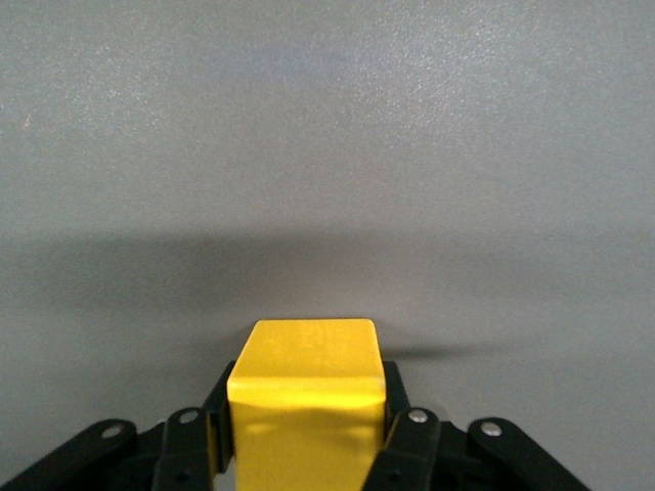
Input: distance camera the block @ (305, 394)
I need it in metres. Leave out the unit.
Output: 0.123
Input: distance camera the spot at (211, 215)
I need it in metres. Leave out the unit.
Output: 0.162
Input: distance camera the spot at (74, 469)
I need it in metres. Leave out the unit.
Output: 0.094
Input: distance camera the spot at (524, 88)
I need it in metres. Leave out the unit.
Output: 0.157
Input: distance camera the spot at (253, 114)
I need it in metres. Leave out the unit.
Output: 0.156
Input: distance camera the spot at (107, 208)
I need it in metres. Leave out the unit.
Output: 0.160
